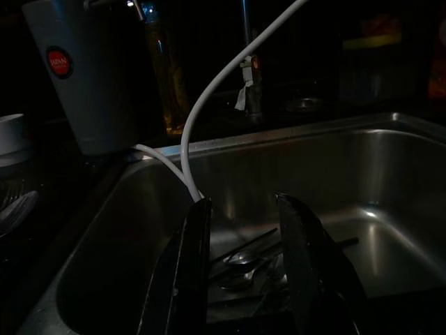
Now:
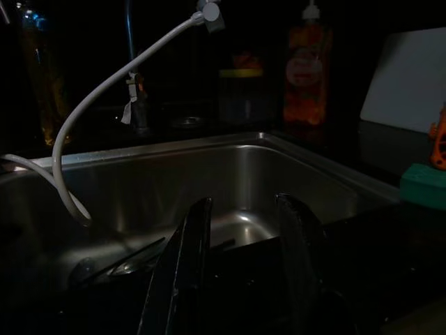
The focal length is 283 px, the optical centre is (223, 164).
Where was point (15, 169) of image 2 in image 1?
[143, 158]
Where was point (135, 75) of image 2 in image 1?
[252, 58]
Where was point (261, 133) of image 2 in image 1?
[395, 114]
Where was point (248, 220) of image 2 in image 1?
[375, 216]
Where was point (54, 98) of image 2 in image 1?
[174, 88]
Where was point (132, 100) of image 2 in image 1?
[247, 85]
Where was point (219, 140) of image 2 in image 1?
[343, 125]
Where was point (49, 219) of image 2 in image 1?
[171, 205]
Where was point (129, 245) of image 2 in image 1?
[242, 234]
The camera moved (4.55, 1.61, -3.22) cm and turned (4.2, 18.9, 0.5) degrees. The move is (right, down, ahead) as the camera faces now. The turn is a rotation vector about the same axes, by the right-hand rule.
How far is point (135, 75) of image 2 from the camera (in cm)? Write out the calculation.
Match in image 1: (252, 58)
Lens distortion: small
Corrected for the turn = (252, 58) rotated by (-4.2, -18.9, -0.5) degrees = (157, 79)
Shift in x = 157 − 135 = 22 px
Pixels from centre = 157 − 223 = -66 px
Depth = (focal length × move right − pixels from centre × move ahead) ÷ shift = (283 × 4.55 − (-66) × (-3.22)) ÷ 22 = (1287.65 − 212.52) ÷ 22 = 1075.13 ÷ 22 = 48.9 cm
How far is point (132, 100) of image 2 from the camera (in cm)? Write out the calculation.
Match in image 1: (247, 85)
Lens distortion: small
Corrected for the turn = (247, 85) rotated by (-4.2, -18.9, -0.5) degrees = (152, 106)
Shift in x = 152 − 132 = 20 px
Pixels from centre = 152 − 223 = -71 px
Depth = (focal length × move right − pixels from centre × move ahead) ÷ shift = (283 × 4.55 − (-71) × (-3.22)) ÷ 20 = (1287.65 − 228.62) ÷ 20 = 1059.03 ÷ 20 = 53.0 cm
